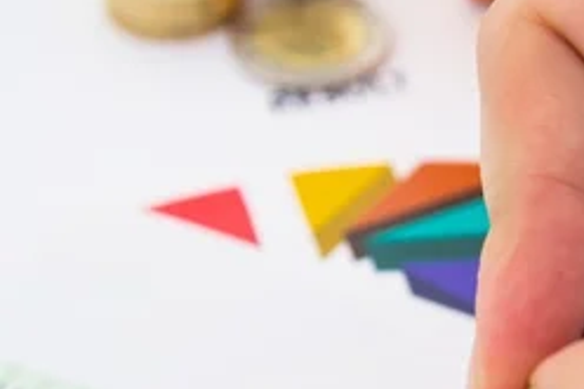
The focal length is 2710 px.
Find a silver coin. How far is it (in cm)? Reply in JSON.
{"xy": [309, 36], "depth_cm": 43.5}
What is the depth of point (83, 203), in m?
0.401
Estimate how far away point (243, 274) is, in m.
0.391
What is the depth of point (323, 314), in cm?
38.6
